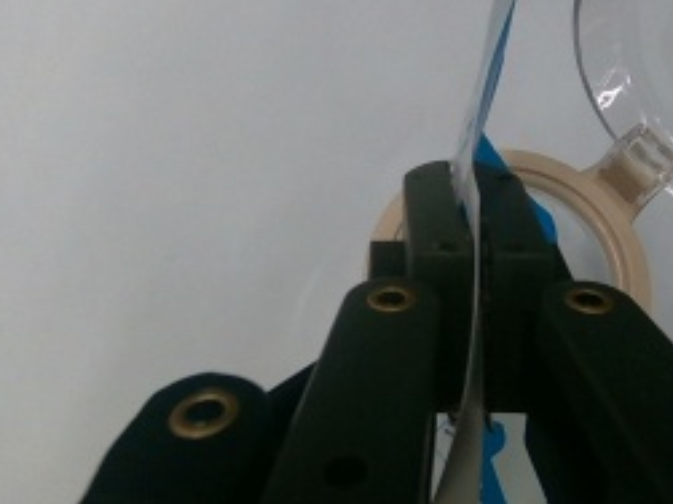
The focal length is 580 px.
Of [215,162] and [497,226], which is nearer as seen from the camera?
[497,226]

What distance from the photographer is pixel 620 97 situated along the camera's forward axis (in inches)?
5.58

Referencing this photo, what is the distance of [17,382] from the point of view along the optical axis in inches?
10.61

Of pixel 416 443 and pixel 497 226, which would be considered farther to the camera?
pixel 497 226

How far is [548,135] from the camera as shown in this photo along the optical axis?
10.30 inches

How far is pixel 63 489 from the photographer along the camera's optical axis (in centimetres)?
25.6

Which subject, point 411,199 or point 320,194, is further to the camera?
point 320,194

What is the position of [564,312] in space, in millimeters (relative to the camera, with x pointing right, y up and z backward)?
(30, -8, -73)

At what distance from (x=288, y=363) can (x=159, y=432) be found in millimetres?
195

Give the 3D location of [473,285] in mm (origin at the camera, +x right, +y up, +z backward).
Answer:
(21, -5, -86)

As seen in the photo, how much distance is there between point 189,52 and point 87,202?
3.45 inches

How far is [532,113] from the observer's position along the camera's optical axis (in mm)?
265

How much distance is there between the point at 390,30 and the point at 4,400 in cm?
24.0

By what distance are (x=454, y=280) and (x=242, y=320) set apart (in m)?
0.186

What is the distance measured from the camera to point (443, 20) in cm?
28.3

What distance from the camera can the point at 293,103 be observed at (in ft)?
0.930

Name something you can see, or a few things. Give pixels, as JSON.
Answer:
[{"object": "pouch", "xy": [481, 105]}, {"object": "tan ring", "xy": [615, 237]}]

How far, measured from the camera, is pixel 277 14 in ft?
0.973
